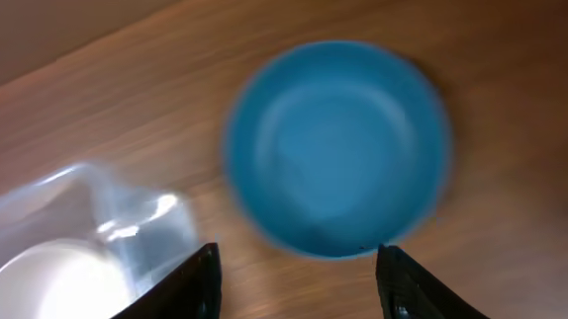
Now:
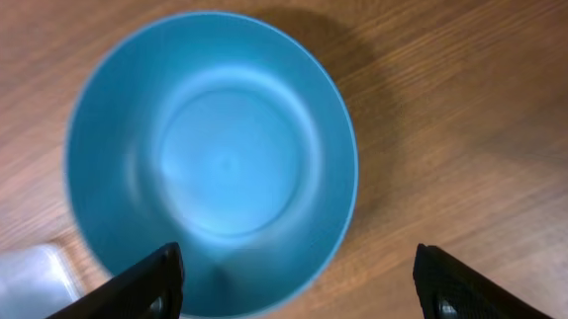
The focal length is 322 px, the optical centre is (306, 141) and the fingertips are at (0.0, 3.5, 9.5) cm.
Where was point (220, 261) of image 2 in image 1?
[316, 223]
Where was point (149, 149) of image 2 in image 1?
[272, 131]
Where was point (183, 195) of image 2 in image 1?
[291, 174]
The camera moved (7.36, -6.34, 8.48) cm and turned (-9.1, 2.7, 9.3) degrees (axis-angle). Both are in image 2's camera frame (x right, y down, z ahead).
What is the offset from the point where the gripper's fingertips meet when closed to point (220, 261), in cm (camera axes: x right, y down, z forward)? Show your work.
Same point in image 1: (316, 223)
Lens distortion: small
Without the rotation = (316, 223) rotated by (9.1, -2.7, -9.3) degrees = (309, 169)
Parallax in y = 169 − 261 = -92 px
Pixels from centre = 169 − 141 = 28 px
Depth = (focal length × move down − pixels from centre × move ahead) ÷ parallax = (322 × (-6.34) − 28 × 8.48) ÷ (-92) = (-2041.48 − 237.44) ÷ (-92) = -2278.92 ÷ (-92) = 24.8 cm
Right of the camera = (x − centre x) × depth ÷ focal length = (220 − 306) × 24.8 ÷ 322 = -6.6 cm
Down from the camera = (y − centre y) × depth ÷ focal length = (261 − 141) × 24.8 ÷ 322 = 9.2 cm
From the fingertips = (right, down, depth) − fingertips = (-6.6, 9.2, 24.8) − (0.0, 3.5, 9.5) = (-6.6, 5.7, 15.3) cm
Between the fingers? no
